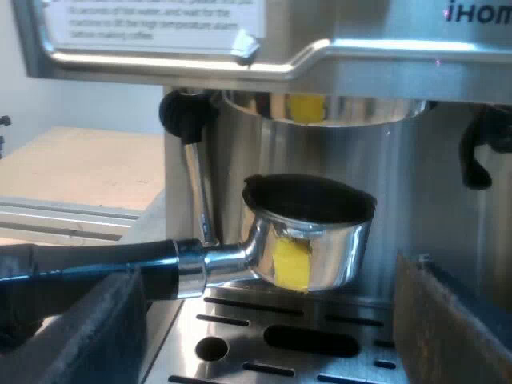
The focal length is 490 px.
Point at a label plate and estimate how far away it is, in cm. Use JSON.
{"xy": [152, 20], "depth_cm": 15.0}
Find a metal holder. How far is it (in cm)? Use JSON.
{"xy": [308, 240], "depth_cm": 21.1}
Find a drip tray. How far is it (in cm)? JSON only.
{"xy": [320, 352], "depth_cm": 28.5}
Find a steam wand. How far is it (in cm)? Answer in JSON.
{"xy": [196, 183], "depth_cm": 29.7}
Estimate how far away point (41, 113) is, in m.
0.765
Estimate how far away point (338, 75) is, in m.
0.150
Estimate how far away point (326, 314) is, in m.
0.308
